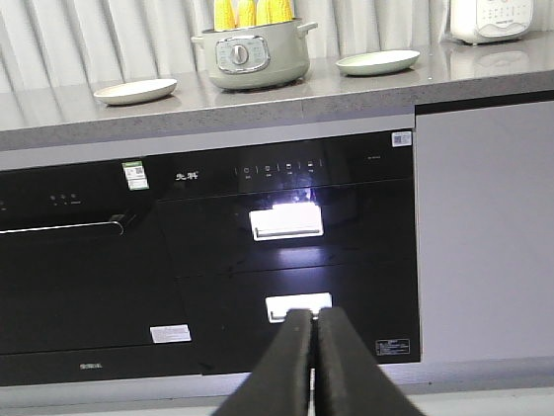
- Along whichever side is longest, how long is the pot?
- Around 0.233 m.
